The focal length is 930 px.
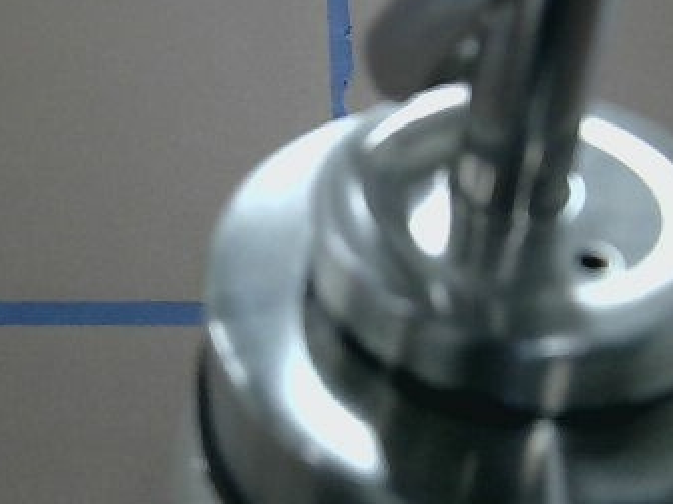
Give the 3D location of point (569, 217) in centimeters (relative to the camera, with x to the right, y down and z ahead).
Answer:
(1.8, -0.3, 7.4)

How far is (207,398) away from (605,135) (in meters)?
0.04

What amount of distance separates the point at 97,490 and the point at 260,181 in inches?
7.27

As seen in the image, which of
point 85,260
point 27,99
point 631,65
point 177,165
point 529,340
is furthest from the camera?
point 631,65

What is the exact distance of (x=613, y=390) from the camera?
0.221 feet

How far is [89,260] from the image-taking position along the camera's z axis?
1.015 ft

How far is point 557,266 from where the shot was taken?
0.229 feet

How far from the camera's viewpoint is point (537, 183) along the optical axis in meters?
0.07

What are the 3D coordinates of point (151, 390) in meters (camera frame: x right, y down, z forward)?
(-0.054, 0.040, 0.270)

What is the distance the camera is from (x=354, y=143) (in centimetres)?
7.9

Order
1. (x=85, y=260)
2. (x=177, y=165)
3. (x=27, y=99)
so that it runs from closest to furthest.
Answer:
(x=85, y=260) → (x=177, y=165) → (x=27, y=99)

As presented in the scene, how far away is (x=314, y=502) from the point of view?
6.8cm

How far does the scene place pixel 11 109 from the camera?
1.215 ft

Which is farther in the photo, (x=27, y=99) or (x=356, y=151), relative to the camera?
(x=27, y=99)

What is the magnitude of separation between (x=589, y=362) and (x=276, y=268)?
2.6cm

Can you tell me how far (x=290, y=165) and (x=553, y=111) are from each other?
2.5 cm

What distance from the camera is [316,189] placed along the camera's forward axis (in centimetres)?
7.8

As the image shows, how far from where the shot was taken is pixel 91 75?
0.39m

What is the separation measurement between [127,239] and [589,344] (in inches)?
10.51

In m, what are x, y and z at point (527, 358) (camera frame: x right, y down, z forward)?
(0.013, 0.007, 0.065)

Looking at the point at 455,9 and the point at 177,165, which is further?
the point at 177,165
